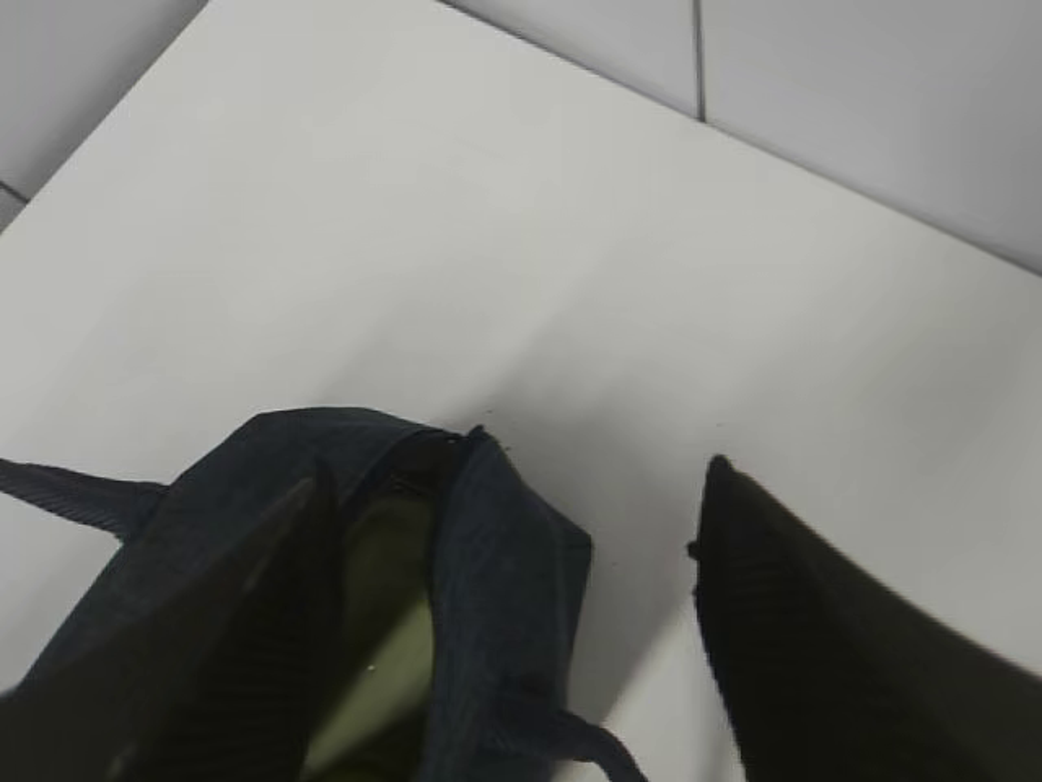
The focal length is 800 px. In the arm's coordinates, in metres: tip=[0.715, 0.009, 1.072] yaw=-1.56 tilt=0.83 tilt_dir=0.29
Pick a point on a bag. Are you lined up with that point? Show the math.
Bag: at (287, 598)
Where the gripper would land if it went straight down: (682, 617)
Offset right in the image ≈ -0.020 m
Offset up in the image ≈ -0.011 m, after correcting for the viewing angle (in raw pixels, the point is above the landing spot)
Image right, in the arm's axes = (cos(yaw), sin(yaw)) = (cos(-1.56), sin(-1.56)) = (0.011, -1.000)
Image up, in the arm's axes = (-sin(yaw), cos(yaw)) = (1.000, 0.011)
Move = offset right · image right + offset up · image up = -0.020 · (0.011, -1.000) + (-0.011) · (1.000, 0.011) = (-0.011, 0.020) m
New position = tip + move = (0.715, 0.009) + (-0.011, 0.020) = (0.704, 0.029) m
Length of the move = √((-0.011)² + 0.020²) = 0.023 m
Lined up (within 0.02 m)? 0.023 ≥ 0.02, so no
